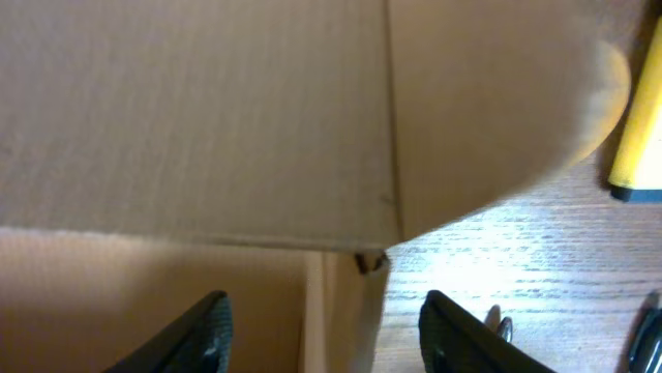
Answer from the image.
### i need the depth for the yellow highlighter
A rough figure will do.
I'd say 157 mm.

### L/R offset to the yellow highlighter from the tips? A rough figure will do.
Estimate: 144 mm right.

